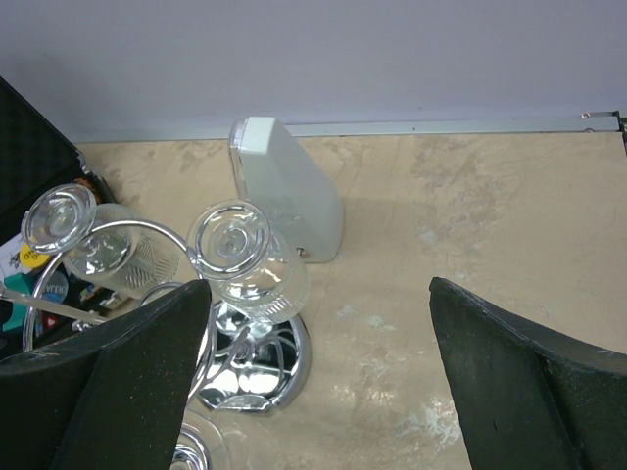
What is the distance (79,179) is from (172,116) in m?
0.17

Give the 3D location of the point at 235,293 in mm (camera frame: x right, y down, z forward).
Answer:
(-56, 34, 253)

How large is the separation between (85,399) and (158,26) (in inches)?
20.00

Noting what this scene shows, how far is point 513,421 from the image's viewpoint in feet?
0.28

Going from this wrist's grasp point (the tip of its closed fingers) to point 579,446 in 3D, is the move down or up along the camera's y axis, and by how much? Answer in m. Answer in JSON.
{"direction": "down", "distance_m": 0.018}

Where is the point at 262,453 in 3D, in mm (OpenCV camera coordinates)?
(-63, 228, 410)

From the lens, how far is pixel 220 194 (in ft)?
1.81

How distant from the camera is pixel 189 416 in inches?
17.30

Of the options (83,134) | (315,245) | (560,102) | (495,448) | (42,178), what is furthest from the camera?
(83,134)

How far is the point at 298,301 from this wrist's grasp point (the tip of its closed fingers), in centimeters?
17.1

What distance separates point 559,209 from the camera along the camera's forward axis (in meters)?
0.45

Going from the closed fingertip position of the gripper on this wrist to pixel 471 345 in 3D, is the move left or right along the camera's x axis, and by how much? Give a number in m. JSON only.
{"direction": "right", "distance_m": 0.044}

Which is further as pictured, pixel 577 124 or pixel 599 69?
pixel 577 124

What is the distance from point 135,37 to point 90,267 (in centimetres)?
33.8

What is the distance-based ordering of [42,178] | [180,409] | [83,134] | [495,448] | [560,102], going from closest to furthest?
[495,448] < [180,409] < [560,102] < [42,178] < [83,134]

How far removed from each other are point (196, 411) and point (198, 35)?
1.470 feet

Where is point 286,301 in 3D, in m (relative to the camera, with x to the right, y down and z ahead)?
(-0.027, 0.046, 0.297)

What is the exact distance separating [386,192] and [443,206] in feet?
0.24

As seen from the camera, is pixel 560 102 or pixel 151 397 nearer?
pixel 151 397

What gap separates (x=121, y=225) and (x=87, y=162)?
389 mm

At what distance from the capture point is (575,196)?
452mm

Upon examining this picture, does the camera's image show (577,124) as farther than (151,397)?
Yes

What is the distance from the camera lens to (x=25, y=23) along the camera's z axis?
48.1 centimetres

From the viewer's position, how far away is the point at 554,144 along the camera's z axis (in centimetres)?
48.3

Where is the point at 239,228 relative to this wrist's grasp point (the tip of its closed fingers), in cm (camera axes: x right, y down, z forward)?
(-5.1, -2.6, 9.8)

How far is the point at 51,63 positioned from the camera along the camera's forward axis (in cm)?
53.6

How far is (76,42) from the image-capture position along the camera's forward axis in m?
0.50
